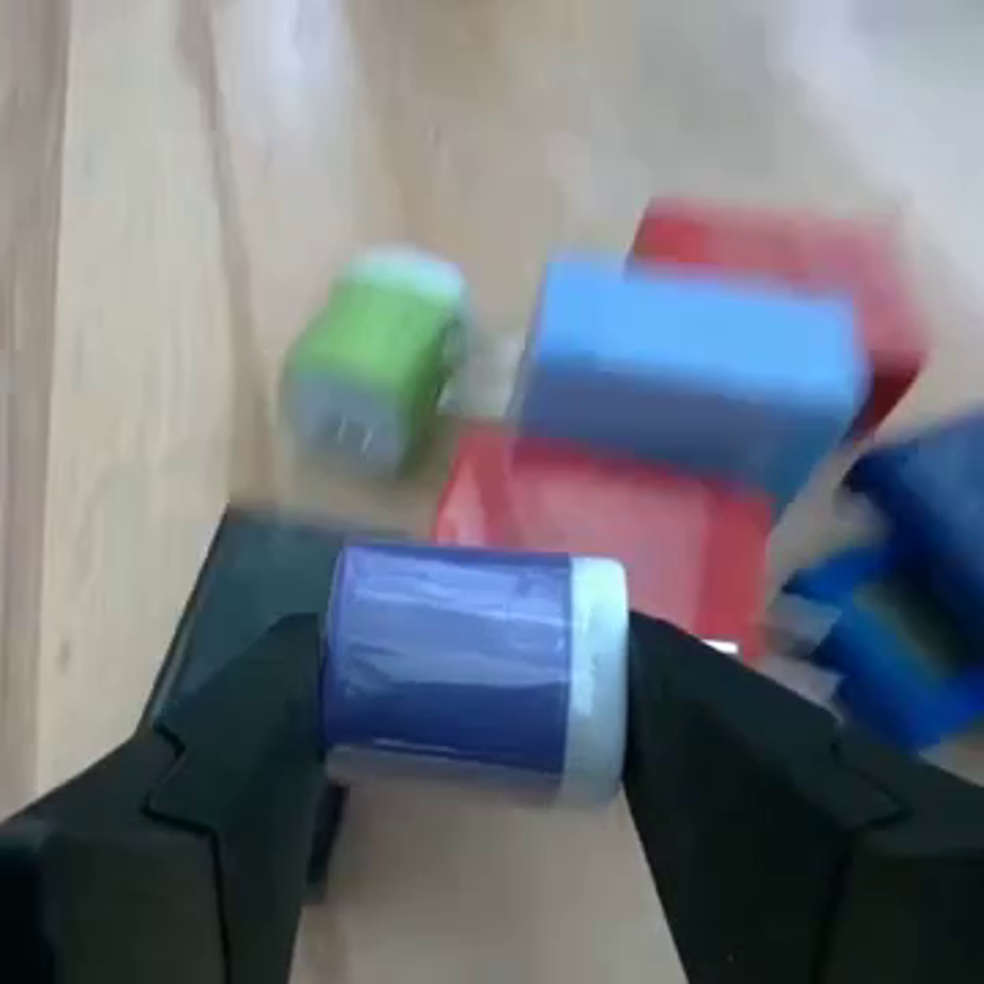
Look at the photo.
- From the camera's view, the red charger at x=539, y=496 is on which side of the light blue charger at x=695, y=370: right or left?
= left
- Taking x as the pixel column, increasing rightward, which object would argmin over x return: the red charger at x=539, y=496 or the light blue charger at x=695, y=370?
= the red charger
